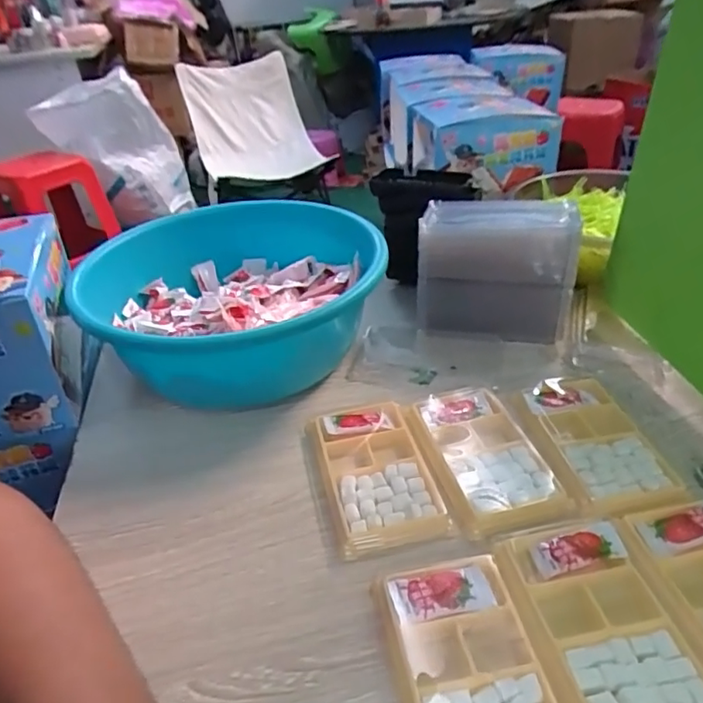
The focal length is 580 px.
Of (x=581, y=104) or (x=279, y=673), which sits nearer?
(x=279, y=673)

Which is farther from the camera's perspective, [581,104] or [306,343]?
[581,104]

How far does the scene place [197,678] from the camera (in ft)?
1.069

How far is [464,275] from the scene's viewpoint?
1.819ft

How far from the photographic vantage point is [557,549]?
1.201 feet

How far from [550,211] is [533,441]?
0.234 meters

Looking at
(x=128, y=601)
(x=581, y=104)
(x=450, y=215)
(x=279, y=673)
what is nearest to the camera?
(x=279, y=673)

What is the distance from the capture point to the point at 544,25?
2403mm

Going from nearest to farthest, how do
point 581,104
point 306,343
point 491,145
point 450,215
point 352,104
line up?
point 306,343
point 450,215
point 491,145
point 581,104
point 352,104

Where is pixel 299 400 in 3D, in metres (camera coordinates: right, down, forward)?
(-0.047, 0.044, 0.525)

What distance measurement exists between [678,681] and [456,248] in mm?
370

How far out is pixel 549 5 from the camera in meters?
2.222

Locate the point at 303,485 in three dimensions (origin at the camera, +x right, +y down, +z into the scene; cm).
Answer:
(-3.6, 10.2, 44.4)

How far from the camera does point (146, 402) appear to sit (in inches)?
21.13

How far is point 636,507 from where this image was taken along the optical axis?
1.283ft

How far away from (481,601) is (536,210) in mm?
374

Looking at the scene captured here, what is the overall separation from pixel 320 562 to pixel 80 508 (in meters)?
0.189

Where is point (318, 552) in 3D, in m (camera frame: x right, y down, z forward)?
(-0.022, 0.135, 0.391)

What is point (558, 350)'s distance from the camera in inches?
21.92

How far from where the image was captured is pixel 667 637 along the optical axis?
317 mm

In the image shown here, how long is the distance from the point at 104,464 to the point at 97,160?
2.162 meters

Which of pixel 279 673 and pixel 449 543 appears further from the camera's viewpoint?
pixel 449 543

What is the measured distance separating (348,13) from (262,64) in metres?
0.393
